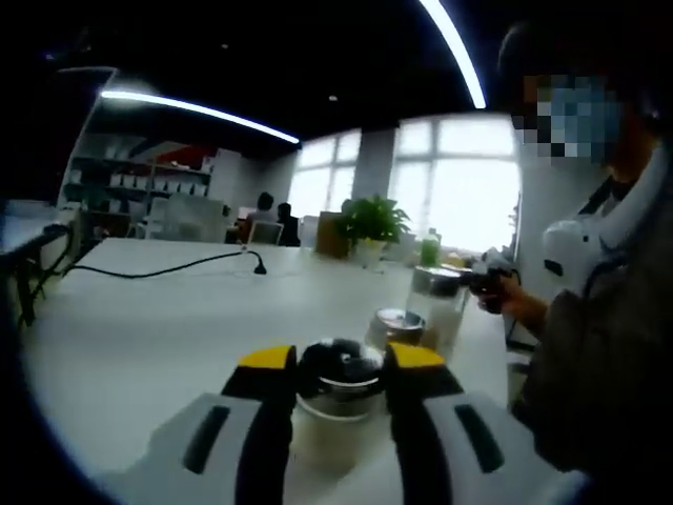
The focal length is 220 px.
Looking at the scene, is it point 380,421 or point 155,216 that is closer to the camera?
point 380,421

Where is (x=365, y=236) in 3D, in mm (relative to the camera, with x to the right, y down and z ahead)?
(119, -69, 1118)

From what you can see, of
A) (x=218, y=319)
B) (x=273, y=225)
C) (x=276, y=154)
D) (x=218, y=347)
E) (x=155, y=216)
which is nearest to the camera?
(x=218, y=347)

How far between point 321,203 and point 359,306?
3479 millimetres

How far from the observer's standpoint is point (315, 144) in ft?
13.085

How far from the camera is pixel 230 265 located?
2.011 ft

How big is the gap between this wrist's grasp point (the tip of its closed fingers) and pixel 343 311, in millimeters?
292

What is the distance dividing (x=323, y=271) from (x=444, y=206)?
7.175 feet

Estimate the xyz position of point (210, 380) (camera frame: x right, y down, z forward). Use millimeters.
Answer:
(-122, 121, 150)

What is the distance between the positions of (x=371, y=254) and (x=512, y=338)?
213.3 centimetres

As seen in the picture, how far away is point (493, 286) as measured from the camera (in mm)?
355

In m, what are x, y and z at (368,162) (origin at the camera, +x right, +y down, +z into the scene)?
(0.398, -1.309, 3.112)

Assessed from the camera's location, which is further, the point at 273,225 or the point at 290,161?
the point at 290,161

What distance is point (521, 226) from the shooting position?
5.872 ft

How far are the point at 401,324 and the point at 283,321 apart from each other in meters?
0.220

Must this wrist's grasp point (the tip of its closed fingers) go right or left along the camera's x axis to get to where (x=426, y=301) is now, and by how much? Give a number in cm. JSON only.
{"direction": "right", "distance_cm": 9.3}

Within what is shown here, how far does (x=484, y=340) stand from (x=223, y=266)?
67.2 cm

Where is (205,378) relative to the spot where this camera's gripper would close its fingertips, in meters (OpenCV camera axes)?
(-0.125, 0.070, 0.026)

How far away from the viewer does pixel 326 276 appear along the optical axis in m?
0.710

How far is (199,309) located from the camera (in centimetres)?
28.2

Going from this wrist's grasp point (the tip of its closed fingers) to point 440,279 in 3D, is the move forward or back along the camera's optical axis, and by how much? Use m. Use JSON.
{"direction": "forward", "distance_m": 0.091}

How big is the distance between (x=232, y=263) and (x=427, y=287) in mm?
608

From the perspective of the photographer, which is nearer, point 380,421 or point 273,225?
point 380,421

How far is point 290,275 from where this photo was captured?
642mm

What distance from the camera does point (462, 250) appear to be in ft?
7.427

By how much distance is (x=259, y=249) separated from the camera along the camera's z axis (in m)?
1.040

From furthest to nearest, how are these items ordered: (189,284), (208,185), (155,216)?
(208,185) → (155,216) → (189,284)
